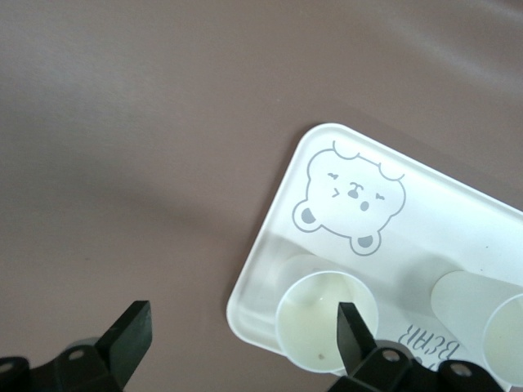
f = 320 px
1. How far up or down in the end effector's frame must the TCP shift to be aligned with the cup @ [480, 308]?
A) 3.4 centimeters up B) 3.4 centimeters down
B)
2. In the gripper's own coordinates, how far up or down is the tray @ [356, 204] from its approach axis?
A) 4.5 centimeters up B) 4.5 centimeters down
A)
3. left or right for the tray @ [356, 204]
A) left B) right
B)
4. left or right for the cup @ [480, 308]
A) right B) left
A)
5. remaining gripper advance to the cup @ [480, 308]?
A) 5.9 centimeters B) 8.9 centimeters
B)
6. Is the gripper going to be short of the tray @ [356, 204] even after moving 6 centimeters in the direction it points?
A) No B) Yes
B)
